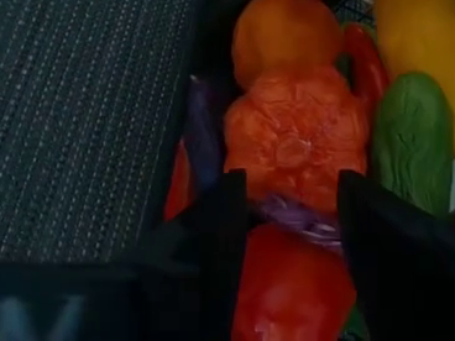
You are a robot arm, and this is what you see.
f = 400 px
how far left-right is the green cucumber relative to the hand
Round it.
2 inches to the right or so.
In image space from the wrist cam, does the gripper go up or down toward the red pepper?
I'd say down.
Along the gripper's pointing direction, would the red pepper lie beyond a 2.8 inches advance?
No.
